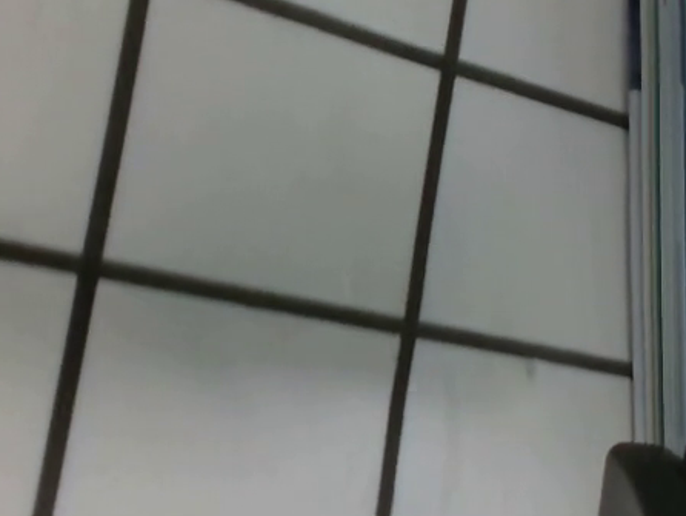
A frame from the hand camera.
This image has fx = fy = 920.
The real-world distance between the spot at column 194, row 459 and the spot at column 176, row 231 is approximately 4 cm.
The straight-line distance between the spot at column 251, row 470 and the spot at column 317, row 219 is 5 cm.
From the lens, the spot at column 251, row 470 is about 16 cm away.
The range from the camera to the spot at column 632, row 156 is 20 cm.
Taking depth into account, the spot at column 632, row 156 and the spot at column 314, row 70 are 8 cm apart.
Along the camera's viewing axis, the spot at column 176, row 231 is 15 cm out.
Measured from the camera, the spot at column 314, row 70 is 16 cm away.
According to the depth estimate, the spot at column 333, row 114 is 16 cm from the camera.
